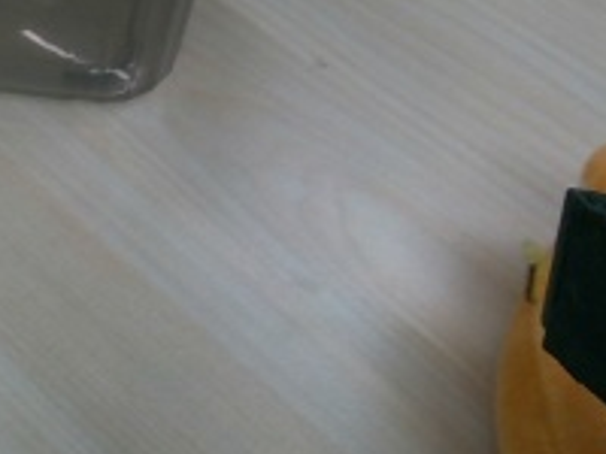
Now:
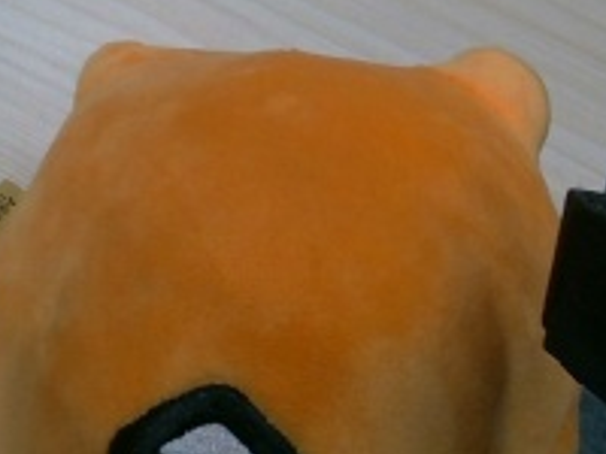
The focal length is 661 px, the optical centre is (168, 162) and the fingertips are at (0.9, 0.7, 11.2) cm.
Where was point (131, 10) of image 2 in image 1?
[537, 112]
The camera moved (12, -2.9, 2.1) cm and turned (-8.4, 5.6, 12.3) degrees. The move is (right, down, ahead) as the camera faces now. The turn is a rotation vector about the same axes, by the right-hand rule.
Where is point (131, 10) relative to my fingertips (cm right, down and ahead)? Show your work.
Same point in image 1: (537, 112)
Lens distortion: small
Without the rotation = (537, 112) rotated by (8.4, -5.6, -12.3) degrees = (438, -52)
Parallax in x = 438 − 131 = 307 px
Pixels from centre = 438 − 168 = 270 px
Depth = (focal length × move right − pixels from centre × move ahead) / parallax = (661 × 12 − 270 × 2.1) / 307 = (7932 − 567) / 307 = 7365 / 307 = 24.0 cm
Right of the camera = (x − centre x) × depth / focal length = (131 − 168) × 24.0 / 661 = -1.3 cm
Down from the camera = (y − centre y) × depth / focal length = (10 − 162) × 24.0 / 661 = -5.5 cm
Offset = (right, down, depth) − fingertips = (-1.3, -5.5, 24.0) − (0.9, 0.7, 11.2) = (-2.2, -6.2, 12.8) cm
Would closing now pinch that exact spot? no
